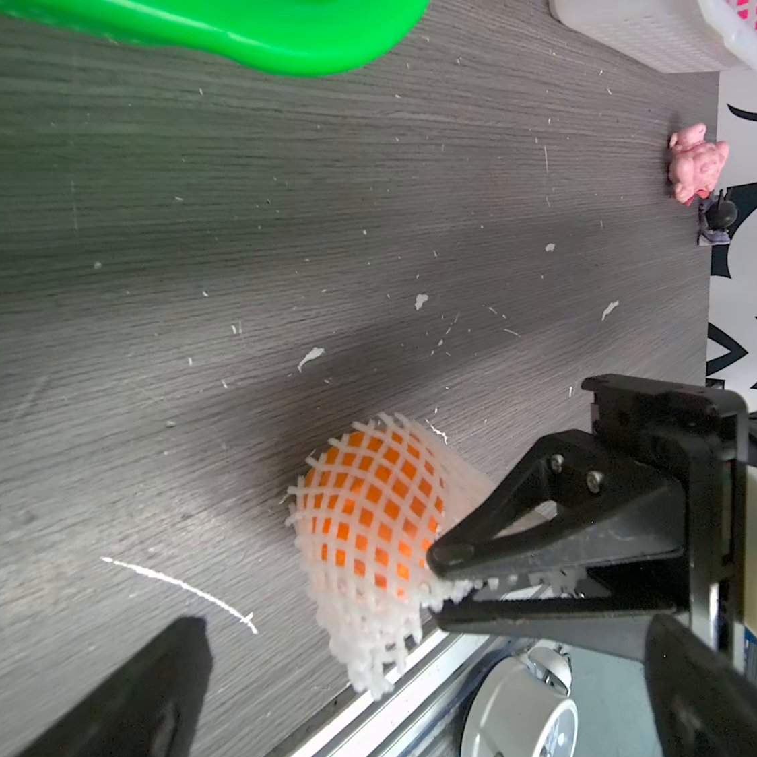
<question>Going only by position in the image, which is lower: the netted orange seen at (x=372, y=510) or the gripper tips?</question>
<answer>the gripper tips</answer>
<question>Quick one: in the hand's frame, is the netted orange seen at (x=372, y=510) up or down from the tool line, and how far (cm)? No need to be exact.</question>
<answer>down 3 cm</answer>
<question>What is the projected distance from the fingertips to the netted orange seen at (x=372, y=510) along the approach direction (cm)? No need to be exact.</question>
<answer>7 cm</answer>
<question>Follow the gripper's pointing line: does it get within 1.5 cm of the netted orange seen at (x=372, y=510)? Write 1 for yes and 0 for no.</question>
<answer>0</answer>
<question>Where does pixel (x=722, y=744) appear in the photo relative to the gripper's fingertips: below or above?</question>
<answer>below</answer>
